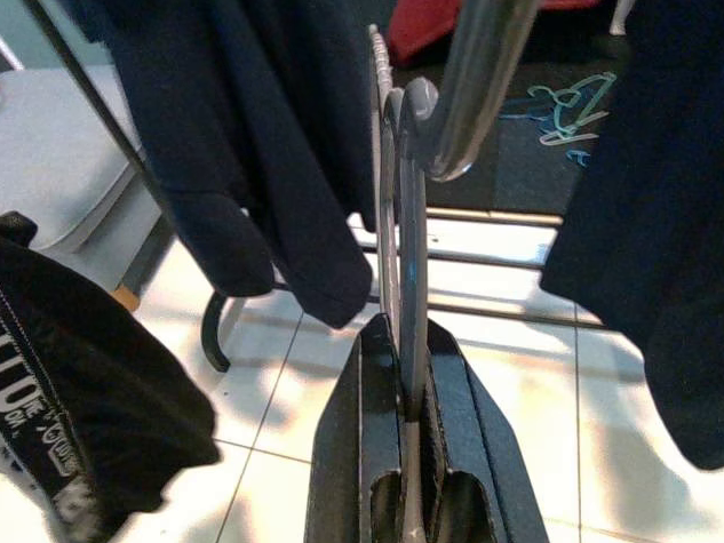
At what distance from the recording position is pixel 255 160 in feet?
1.48

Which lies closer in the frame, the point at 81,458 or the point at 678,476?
the point at 81,458

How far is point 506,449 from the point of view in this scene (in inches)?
2.69

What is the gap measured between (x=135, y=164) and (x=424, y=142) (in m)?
0.62

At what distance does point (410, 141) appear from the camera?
0.226 feet

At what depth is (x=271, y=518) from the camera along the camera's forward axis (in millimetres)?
788

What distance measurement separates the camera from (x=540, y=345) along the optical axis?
0.91 m

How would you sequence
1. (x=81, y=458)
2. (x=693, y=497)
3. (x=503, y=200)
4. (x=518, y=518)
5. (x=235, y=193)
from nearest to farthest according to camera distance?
(x=518, y=518), (x=81, y=458), (x=235, y=193), (x=693, y=497), (x=503, y=200)

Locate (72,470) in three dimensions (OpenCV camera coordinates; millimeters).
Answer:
(-206, 142, 328)

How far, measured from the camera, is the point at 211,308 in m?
0.87

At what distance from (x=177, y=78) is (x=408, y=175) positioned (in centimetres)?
36.0

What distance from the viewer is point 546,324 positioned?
0.94 m

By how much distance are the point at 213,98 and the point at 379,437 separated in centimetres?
39.2

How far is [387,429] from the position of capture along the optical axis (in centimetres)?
6.9

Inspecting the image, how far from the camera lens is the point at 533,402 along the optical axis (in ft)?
2.79

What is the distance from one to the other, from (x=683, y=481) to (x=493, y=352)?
358mm

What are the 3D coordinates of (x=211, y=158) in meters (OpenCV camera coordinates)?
(-0.135, -0.102, 0.411)

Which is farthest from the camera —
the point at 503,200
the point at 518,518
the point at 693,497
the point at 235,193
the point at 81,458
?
the point at 503,200

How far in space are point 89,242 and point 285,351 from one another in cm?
42.8

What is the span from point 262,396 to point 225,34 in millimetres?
705

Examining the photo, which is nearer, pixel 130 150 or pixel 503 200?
pixel 130 150

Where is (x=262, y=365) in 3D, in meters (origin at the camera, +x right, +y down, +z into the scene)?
(-0.206, 0.194, 0.956)

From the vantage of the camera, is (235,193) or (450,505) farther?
(235,193)
